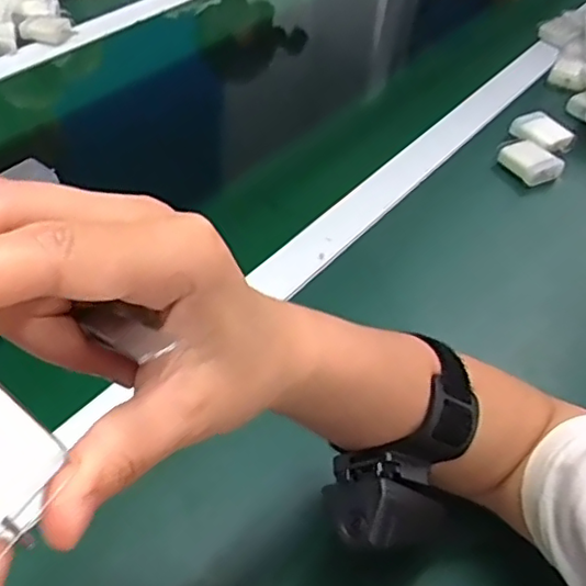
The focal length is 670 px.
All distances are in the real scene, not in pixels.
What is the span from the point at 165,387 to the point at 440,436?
0.163m

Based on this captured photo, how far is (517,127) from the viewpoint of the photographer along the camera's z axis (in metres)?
0.716

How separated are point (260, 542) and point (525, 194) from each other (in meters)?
0.454

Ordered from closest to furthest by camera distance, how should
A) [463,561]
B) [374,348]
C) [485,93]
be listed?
1. [374,348]
2. [463,561]
3. [485,93]

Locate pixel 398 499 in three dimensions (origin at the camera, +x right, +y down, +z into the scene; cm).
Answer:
(4.7, 9.4, 29.7)

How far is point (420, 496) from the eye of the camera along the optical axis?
0.316 m

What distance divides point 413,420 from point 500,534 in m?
0.124

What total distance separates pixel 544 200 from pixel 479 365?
360 millimetres

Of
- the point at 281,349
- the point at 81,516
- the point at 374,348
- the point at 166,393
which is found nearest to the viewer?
the point at 81,516

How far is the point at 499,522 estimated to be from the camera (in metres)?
0.372

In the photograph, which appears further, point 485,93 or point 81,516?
point 485,93

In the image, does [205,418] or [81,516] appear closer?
[81,516]

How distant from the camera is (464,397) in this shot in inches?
12.40

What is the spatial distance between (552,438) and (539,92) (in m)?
0.568

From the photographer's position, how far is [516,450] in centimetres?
36.0

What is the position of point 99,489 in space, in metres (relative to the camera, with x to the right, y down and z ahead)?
(-0.047, 0.048, 0.155)

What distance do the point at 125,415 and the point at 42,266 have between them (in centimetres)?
4.6

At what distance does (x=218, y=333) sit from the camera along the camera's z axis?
0.194 metres

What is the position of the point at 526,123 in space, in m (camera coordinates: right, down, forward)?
(0.236, -0.170, 0.713)

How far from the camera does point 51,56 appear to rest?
30.65 inches

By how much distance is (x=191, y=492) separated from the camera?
0.383 metres

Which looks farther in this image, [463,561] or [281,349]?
[463,561]

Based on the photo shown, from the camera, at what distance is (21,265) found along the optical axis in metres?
0.148
